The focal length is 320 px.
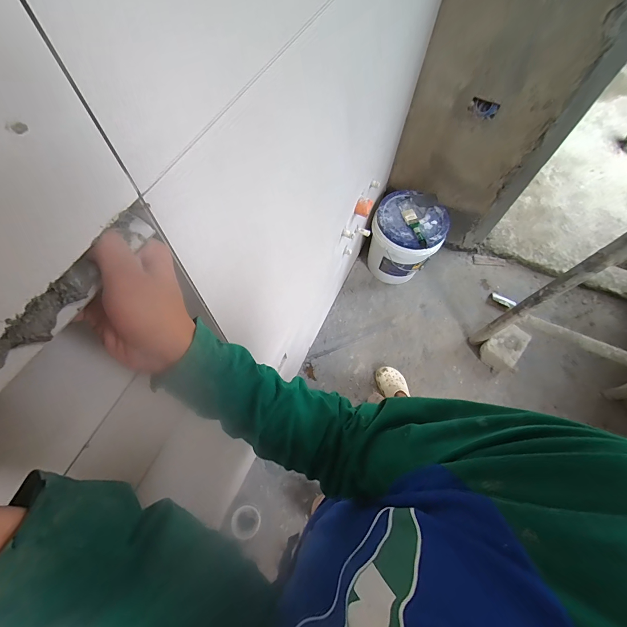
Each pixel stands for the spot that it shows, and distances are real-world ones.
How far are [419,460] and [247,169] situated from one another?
840 mm

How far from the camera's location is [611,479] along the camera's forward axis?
0.557 ft

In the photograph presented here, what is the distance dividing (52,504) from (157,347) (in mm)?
112

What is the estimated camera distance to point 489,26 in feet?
3.128

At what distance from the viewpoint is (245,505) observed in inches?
45.80

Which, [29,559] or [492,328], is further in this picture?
[492,328]

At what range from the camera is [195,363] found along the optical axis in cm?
25.1

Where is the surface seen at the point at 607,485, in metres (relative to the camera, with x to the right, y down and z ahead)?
(0.156, 0.091, 0.169)

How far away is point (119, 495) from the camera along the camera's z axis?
0.763ft

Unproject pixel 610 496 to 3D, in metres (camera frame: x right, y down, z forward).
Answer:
(0.154, 0.095, 0.165)

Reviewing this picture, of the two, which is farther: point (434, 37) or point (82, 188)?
point (434, 37)

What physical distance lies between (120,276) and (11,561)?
0.545ft

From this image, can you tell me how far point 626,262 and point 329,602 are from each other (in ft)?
3.577

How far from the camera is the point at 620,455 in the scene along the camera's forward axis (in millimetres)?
176

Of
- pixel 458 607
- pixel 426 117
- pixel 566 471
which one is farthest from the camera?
pixel 426 117

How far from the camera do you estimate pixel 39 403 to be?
0.367 meters

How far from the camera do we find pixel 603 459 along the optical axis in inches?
7.03

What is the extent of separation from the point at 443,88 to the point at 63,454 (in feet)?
5.023

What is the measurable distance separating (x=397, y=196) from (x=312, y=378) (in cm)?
95.0

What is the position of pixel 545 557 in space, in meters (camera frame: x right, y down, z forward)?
(0.118, 0.124, 0.162)

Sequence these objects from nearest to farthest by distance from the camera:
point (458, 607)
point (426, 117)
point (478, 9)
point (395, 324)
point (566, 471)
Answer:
1. point (458, 607)
2. point (566, 471)
3. point (478, 9)
4. point (426, 117)
5. point (395, 324)

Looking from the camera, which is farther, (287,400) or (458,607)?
(287,400)

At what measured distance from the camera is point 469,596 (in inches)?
6.31
